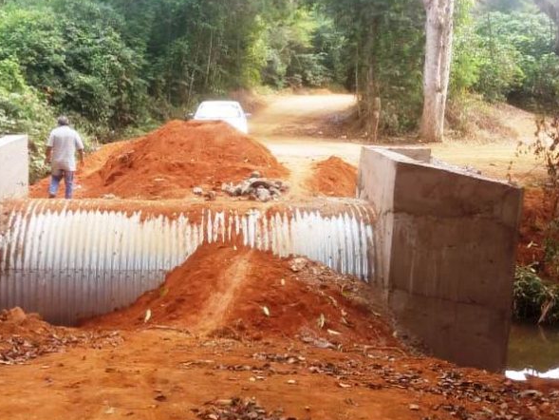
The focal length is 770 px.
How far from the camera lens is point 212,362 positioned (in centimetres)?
661

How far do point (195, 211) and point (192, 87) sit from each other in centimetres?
2596

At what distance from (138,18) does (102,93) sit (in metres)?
5.64

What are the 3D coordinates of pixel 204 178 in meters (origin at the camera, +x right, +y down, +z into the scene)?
(-1.47, -0.62, 15.01)

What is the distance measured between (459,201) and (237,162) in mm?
8247

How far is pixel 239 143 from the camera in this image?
17.4 metres

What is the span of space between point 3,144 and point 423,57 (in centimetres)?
2274

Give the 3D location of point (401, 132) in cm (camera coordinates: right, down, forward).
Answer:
(477, -303, 3066)

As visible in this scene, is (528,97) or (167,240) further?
(528,97)

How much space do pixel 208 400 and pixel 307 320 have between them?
314 cm

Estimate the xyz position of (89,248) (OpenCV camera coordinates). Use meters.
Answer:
(-2.33, 0.47, 9.30)

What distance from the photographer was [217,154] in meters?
16.6

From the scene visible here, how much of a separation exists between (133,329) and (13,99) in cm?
1294

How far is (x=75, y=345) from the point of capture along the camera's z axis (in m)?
7.18

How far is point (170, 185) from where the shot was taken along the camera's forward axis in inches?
559

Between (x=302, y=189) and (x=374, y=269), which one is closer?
(x=374, y=269)

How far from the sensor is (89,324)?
9.08 metres

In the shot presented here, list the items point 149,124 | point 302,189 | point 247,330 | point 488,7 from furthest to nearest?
point 488,7
point 149,124
point 302,189
point 247,330

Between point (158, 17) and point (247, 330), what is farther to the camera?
point (158, 17)

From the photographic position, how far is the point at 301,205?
10231 millimetres

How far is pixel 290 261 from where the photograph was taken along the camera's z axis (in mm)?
9283

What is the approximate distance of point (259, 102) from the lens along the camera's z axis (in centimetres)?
4296

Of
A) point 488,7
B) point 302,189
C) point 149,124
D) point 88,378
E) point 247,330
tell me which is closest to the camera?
point 88,378
